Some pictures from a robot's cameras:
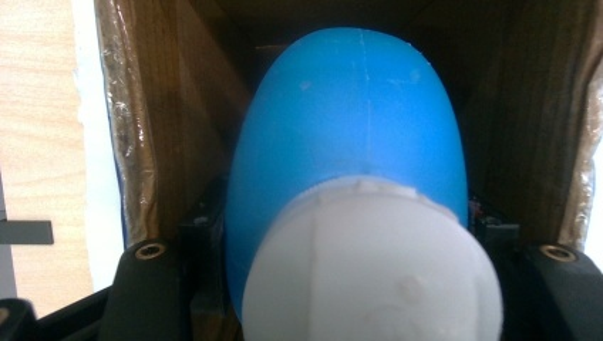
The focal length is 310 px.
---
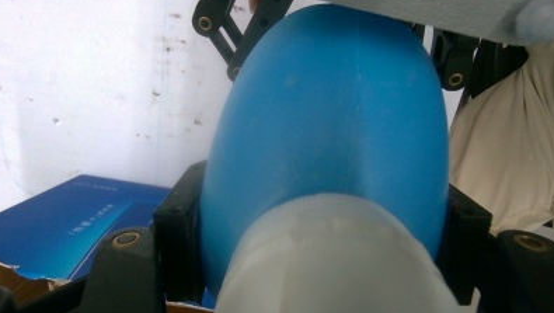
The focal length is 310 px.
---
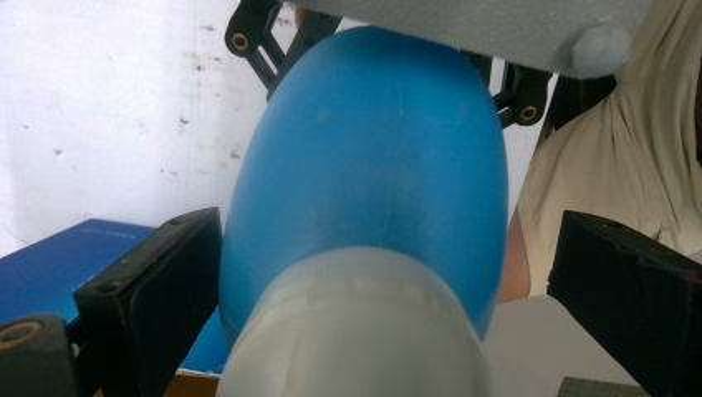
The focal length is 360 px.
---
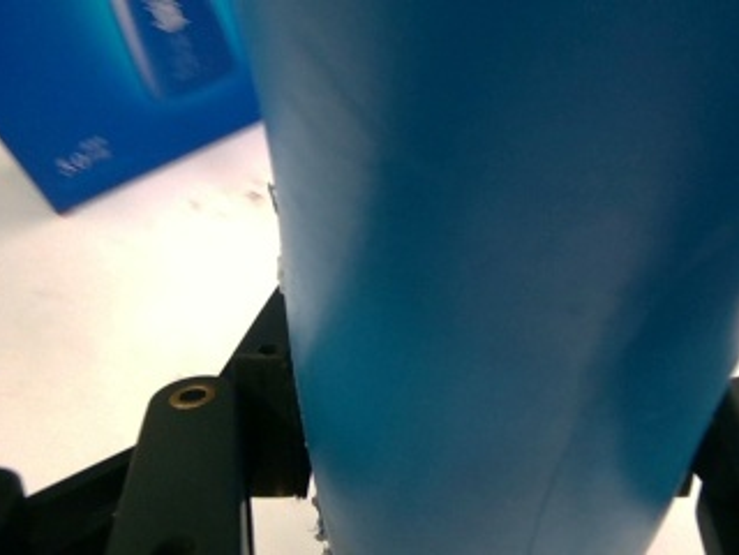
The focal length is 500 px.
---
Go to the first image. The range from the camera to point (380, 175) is 0.068 m.
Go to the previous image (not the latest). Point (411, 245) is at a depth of 0.077 m.
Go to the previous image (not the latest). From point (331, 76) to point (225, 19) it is 0.248 m.
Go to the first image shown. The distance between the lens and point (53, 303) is 0.264 m.
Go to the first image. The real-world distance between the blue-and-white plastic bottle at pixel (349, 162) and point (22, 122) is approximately 0.291 m.
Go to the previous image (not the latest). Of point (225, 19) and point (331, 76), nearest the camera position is point (331, 76).
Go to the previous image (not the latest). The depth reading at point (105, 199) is 0.326 m.
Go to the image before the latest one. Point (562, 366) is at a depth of 0.970 m.
